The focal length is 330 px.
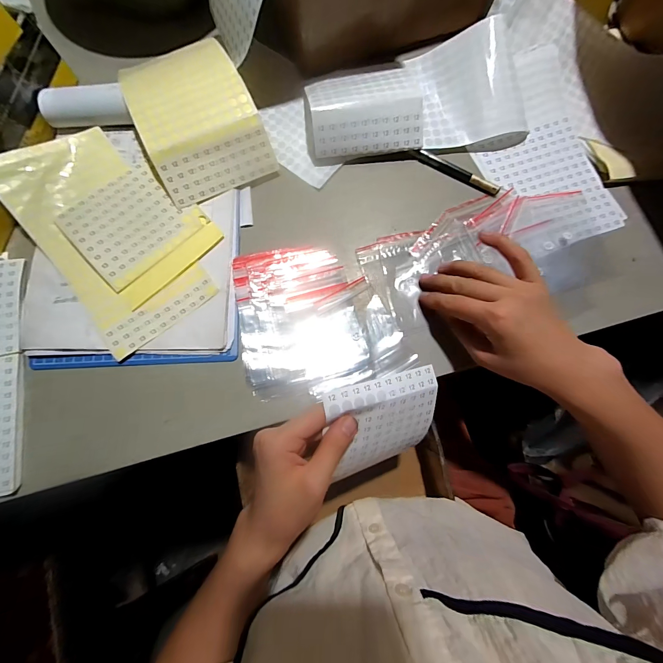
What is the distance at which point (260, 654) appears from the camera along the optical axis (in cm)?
22.5

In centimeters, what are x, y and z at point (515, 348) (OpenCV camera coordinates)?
(15.2, 1.4, 26.9)

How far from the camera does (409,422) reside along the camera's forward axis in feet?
1.087

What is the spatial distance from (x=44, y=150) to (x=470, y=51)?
484 millimetres

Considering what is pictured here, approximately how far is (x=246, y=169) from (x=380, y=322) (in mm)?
229

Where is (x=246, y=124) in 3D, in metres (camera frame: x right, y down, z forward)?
(-0.092, -0.225, 0.355)

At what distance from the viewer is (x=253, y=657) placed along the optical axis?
226 mm

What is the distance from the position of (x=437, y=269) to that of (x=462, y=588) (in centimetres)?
28.5

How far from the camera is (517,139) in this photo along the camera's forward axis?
1.286ft

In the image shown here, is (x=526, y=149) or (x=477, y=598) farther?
(x=526, y=149)

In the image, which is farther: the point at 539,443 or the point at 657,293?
the point at 539,443

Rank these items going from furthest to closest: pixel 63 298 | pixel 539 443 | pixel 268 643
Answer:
pixel 539 443 > pixel 63 298 > pixel 268 643

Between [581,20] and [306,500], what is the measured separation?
0.593 m

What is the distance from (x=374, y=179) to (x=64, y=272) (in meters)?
0.356

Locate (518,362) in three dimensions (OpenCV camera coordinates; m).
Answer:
(0.156, 0.026, 0.273)

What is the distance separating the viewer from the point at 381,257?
1.185 feet

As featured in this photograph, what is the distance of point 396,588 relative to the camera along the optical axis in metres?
0.256

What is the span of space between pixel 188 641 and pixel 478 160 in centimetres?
57.3

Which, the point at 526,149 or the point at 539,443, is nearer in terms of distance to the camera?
the point at 526,149

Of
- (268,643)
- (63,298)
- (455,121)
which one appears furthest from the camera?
(455,121)

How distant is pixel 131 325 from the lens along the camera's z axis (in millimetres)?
336

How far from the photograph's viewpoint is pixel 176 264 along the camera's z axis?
34.8cm

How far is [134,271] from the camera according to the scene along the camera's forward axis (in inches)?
13.62
